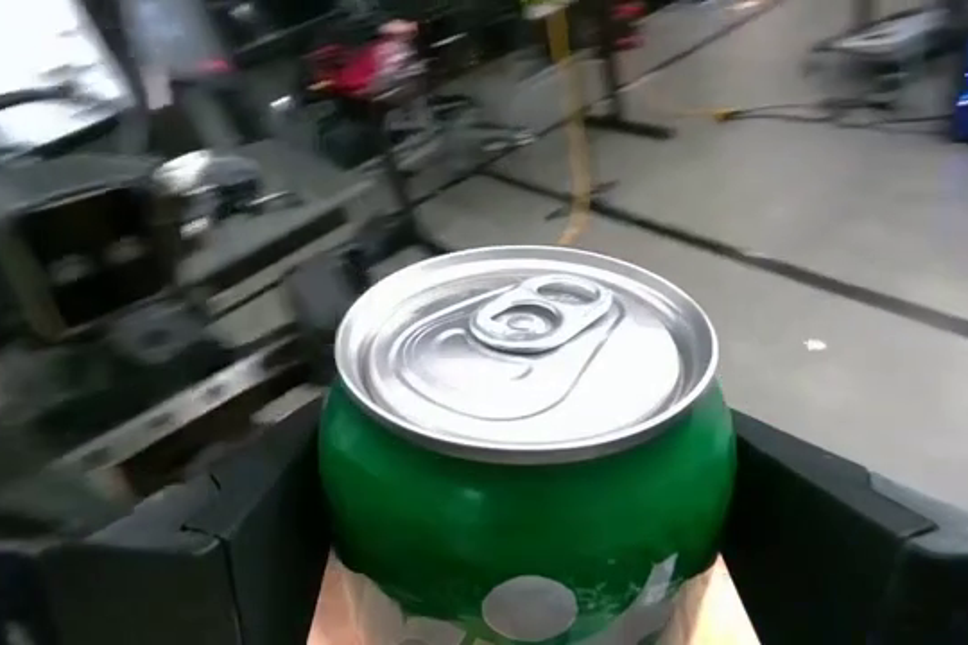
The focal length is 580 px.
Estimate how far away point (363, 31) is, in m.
2.407
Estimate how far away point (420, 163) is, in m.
3.361
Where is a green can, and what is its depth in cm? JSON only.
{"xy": [529, 438], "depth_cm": 6.9}
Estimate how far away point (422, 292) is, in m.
0.092
